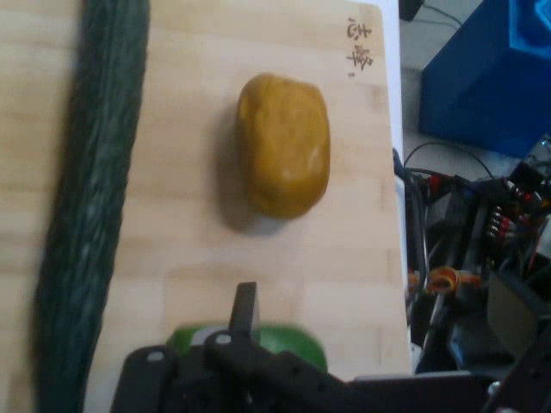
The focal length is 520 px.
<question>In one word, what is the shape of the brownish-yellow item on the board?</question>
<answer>Oval</answer>
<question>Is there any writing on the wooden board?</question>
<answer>Yes, there is writing near its top right corner.</answer>
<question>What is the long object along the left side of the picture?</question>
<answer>A cucumber</answer>
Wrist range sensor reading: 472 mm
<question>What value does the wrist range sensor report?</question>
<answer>The wrist range sensor reports 472 mm.</answer>
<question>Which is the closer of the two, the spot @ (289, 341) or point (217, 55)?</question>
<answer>The spot @ (289, 341)</answer>
